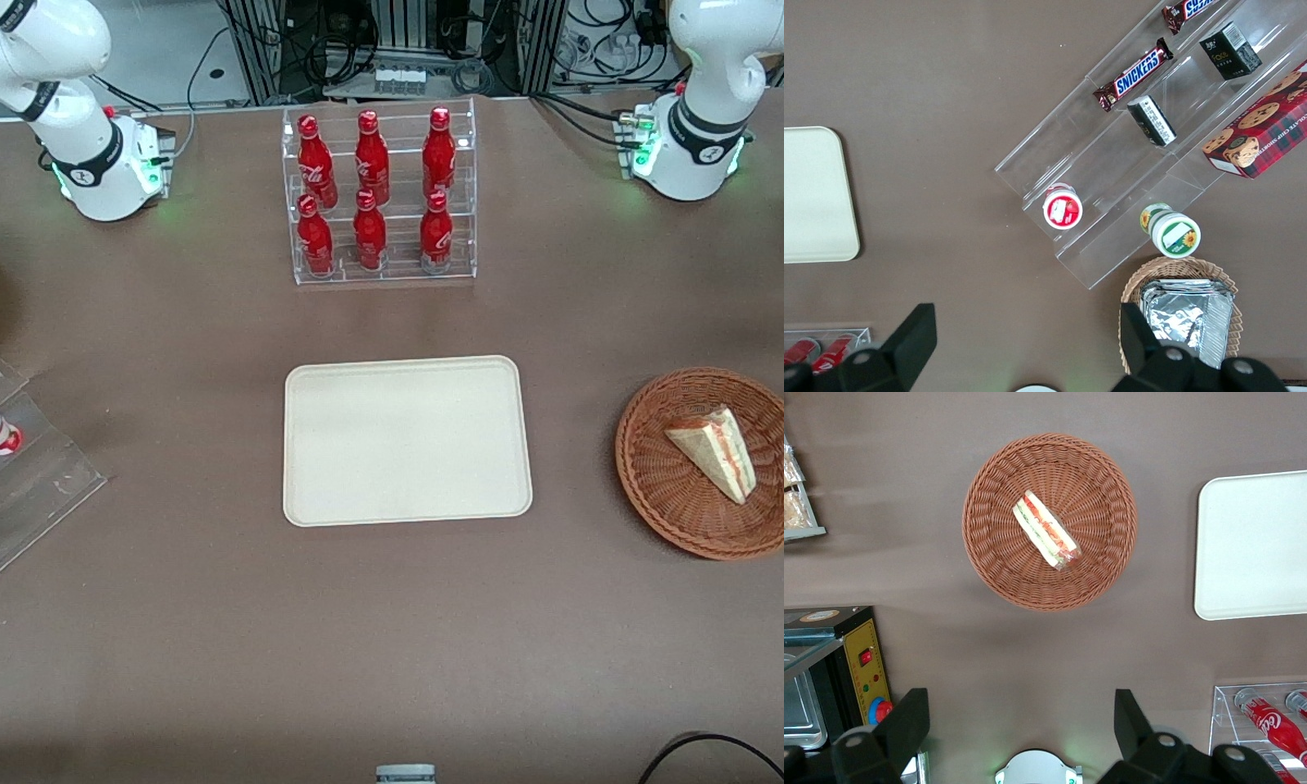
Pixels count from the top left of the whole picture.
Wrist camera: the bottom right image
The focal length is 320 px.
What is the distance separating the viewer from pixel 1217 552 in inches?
23.27

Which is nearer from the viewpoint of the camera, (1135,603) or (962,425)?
(962,425)

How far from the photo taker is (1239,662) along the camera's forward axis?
653mm

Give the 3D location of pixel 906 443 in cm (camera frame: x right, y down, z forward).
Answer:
(-24.7, -26.2, 55.2)

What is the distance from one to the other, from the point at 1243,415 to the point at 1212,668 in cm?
47.4

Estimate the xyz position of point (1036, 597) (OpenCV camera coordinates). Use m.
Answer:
(-0.020, 0.009, 0.584)

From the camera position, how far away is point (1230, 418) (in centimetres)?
53.1

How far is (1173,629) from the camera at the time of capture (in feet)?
2.086

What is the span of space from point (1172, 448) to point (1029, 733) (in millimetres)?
646

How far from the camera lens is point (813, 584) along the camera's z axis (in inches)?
24.67

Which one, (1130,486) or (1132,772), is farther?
(1130,486)

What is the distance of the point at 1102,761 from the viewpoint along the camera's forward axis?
2.388 ft

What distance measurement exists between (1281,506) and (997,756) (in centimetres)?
77.3

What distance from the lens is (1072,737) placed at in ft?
2.334

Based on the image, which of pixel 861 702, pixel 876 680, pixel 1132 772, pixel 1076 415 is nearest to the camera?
pixel 1132 772

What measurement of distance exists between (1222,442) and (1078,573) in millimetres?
335

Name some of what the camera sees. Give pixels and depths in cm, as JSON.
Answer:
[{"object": "sandwich", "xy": [1045, 530], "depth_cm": 49.4}, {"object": "tray", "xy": [1250, 547], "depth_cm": 58.7}]

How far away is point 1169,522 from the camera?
579mm
